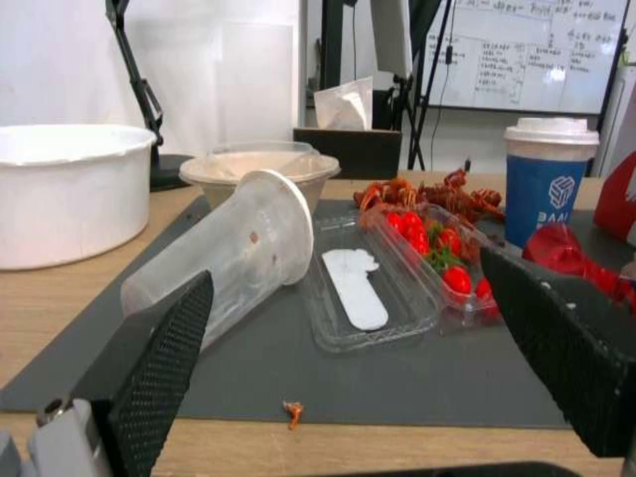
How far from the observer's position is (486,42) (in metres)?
2.354

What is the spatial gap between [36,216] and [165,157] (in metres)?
0.386

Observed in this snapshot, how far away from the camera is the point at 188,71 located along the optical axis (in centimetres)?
72.2

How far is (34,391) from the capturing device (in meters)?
0.207

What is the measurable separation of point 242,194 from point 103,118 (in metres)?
0.658

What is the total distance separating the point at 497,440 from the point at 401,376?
63 millimetres

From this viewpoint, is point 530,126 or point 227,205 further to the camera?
point 530,126

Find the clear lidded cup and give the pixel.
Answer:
(226, 261)

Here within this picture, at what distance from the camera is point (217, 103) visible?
0.740 m

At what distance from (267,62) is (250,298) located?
532mm

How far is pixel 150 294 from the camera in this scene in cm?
20.2

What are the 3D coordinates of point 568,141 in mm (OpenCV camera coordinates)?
(254, -76, 324)

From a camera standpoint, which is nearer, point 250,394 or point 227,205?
point 250,394

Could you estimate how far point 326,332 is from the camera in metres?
0.253

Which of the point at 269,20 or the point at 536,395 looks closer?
the point at 536,395

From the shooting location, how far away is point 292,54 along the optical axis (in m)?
0.677

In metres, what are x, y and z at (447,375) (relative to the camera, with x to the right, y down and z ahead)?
(0.093, 0.072, 0.231)

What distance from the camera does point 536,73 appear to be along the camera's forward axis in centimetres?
244.8
